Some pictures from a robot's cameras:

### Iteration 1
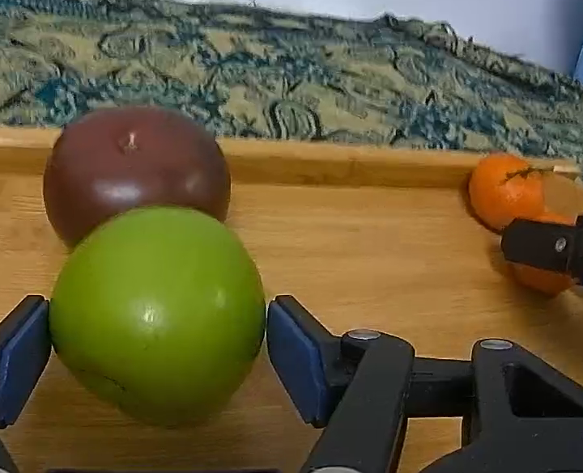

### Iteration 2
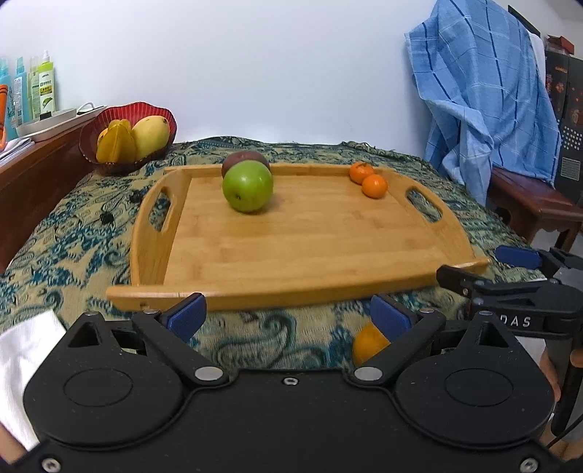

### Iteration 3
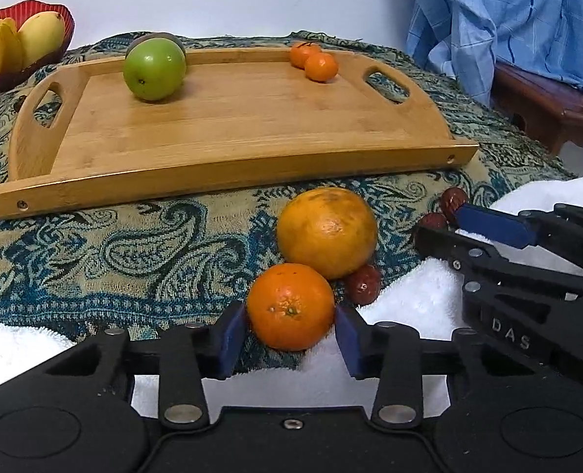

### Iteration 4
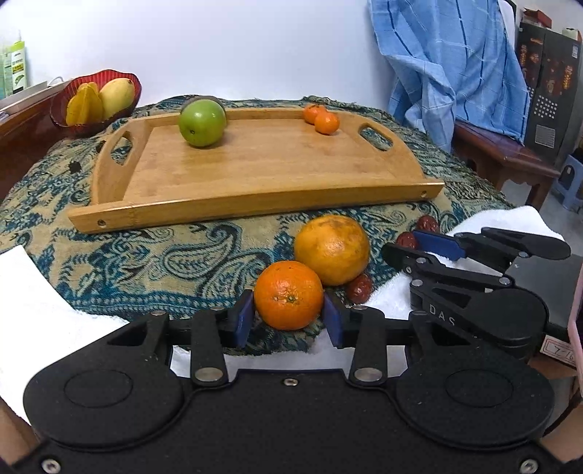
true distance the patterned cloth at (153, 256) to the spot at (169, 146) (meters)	0.18
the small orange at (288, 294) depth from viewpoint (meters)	0.14
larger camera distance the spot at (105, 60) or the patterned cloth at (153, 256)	spot at (105, 60)
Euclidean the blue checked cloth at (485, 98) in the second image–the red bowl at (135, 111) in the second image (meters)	0.95
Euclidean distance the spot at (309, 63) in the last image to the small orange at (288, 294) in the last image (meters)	0.76
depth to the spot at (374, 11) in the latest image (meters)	0.57
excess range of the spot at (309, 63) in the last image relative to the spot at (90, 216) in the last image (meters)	0.51
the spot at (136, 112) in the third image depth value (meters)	0.29
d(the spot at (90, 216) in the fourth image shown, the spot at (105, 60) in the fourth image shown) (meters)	0.66
